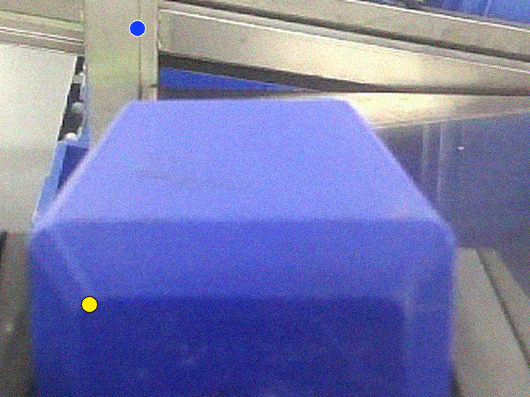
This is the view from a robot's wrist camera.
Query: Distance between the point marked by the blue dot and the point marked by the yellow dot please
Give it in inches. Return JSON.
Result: {"answer_in": 23.9}
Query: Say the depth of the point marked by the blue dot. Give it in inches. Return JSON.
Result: {"answer_in": 25.7}
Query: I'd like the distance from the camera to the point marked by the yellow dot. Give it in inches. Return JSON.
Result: {"answer_in": 2.9}
